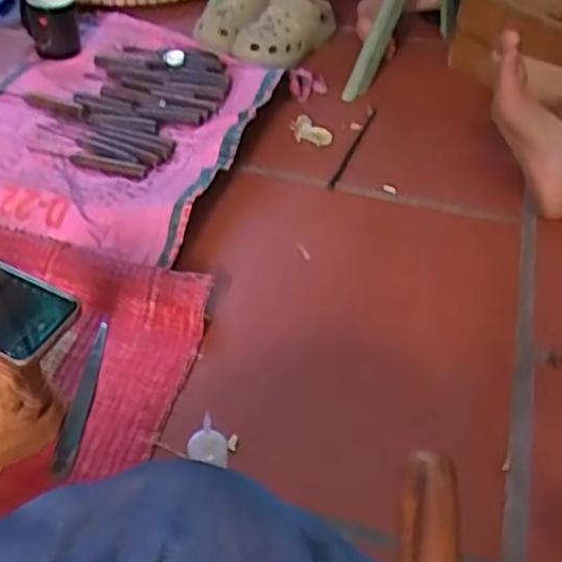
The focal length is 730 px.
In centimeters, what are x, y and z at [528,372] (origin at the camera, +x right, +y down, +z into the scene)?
(26.6, 9.8, 79.5)

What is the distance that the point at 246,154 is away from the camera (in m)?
1.005

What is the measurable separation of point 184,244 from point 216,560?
0.564m

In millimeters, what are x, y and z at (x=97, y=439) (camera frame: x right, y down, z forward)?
(-179, 155, 708)

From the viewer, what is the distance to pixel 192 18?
4.175 feet

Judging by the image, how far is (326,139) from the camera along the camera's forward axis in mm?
1099

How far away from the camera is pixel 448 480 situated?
0.243 meters

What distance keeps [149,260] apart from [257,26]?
1.723ft

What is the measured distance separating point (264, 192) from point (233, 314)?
20.5cm

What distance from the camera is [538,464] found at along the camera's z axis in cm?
74.3

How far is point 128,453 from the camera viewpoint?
68.6 cm

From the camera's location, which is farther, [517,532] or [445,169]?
[445,169]

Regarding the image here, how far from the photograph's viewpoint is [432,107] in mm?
1156

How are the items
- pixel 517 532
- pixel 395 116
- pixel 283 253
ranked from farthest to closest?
pixel 395 116 → pixel 283 253 → pixel 517 532

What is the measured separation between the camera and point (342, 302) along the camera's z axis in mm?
930

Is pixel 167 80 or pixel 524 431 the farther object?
pixel 167 80

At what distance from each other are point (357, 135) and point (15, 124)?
1.648ft

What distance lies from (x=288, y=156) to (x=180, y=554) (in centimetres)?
78.2

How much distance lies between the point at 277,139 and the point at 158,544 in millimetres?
800

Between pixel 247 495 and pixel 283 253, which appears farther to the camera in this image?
pixel 283 253

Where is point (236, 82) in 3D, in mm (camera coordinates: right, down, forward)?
(-71, -313, 1168)

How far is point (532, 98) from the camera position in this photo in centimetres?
95.1

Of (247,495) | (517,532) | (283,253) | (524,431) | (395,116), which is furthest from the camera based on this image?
(395,116)
